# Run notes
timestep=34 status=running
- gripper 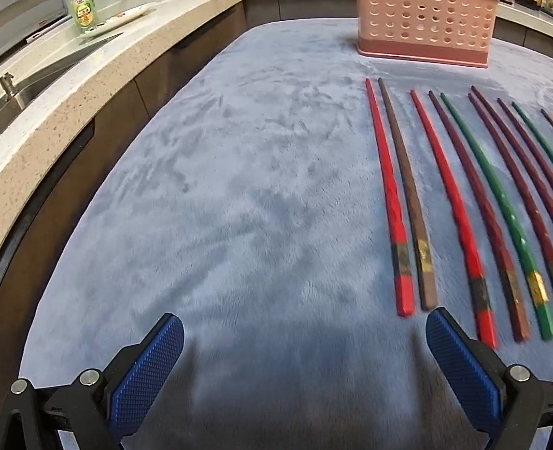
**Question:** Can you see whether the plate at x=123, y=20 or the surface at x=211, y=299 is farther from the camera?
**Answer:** plate at x=123, y=20

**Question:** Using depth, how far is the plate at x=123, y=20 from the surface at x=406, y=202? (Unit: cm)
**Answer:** 65.1

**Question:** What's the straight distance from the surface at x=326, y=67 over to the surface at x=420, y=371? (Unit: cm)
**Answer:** 31.2

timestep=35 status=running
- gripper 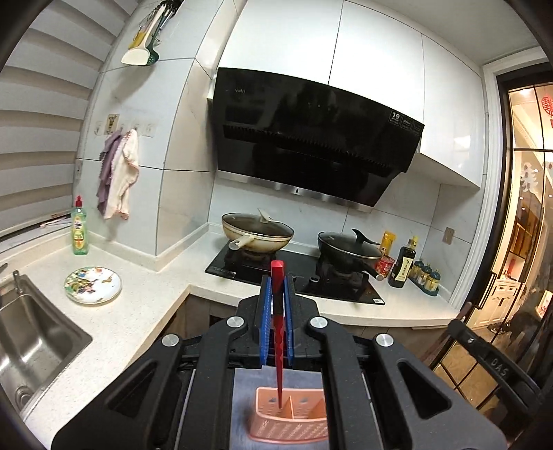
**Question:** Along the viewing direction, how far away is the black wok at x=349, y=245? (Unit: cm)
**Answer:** 87.4

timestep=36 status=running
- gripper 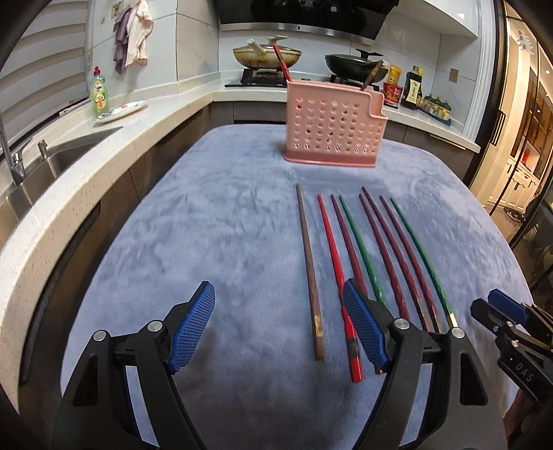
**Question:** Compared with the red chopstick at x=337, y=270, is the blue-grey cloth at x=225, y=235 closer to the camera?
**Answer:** No

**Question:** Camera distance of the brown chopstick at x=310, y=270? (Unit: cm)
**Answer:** 20.5

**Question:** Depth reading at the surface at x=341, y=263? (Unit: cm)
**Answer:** 21.5

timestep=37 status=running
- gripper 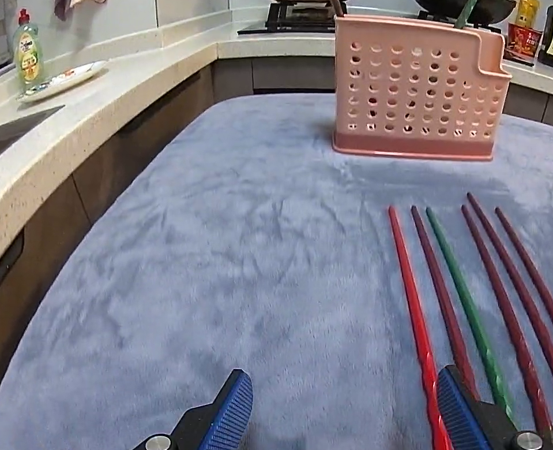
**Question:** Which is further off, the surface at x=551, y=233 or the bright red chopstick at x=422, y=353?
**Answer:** surface at x=551, y=233

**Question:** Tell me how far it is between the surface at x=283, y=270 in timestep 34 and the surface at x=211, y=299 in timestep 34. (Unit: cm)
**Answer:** 4.0

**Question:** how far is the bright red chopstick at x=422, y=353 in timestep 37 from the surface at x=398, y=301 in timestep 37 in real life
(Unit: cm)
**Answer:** 4.1

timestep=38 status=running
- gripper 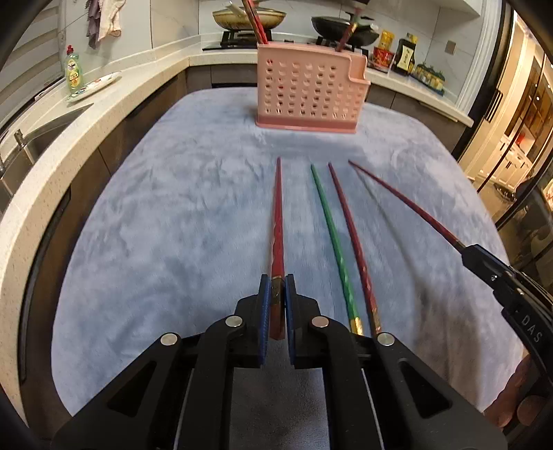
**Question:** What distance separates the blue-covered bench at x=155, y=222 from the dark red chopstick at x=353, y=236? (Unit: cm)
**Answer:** 21.5

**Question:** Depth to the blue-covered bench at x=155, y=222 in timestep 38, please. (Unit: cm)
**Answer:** 20.8

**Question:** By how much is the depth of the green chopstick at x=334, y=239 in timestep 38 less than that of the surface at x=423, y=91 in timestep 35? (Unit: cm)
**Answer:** 45.0

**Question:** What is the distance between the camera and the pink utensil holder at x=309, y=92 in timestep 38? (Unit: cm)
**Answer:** 28.1

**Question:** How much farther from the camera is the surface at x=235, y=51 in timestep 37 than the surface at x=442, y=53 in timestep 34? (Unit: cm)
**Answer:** 43.5

